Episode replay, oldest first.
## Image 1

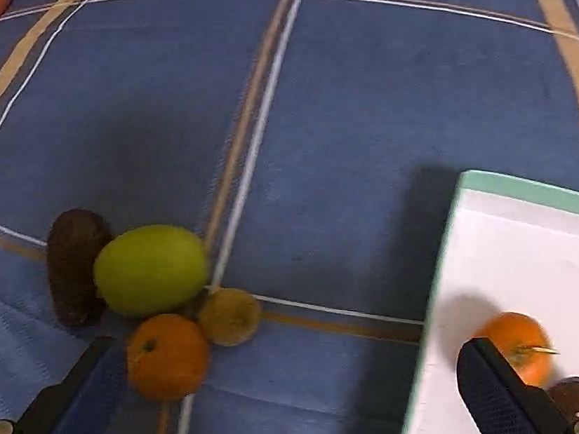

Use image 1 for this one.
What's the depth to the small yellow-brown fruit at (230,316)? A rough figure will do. About 17 cm
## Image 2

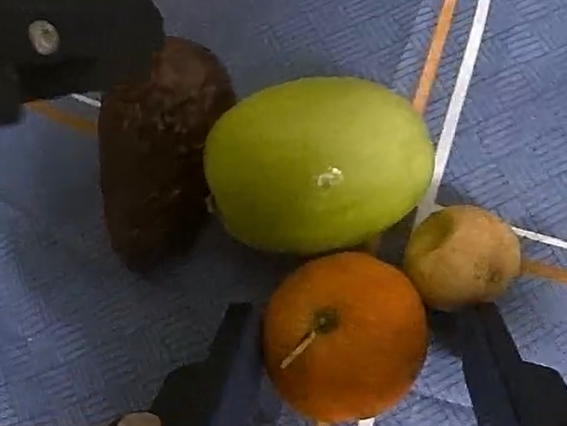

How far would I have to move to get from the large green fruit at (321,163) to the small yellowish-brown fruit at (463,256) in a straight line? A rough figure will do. About 4 cm
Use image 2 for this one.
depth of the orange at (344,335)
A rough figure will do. About 11 cm
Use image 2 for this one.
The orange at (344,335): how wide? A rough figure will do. About 3 cm
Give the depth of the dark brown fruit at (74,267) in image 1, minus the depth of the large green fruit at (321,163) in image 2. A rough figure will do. 6 cm
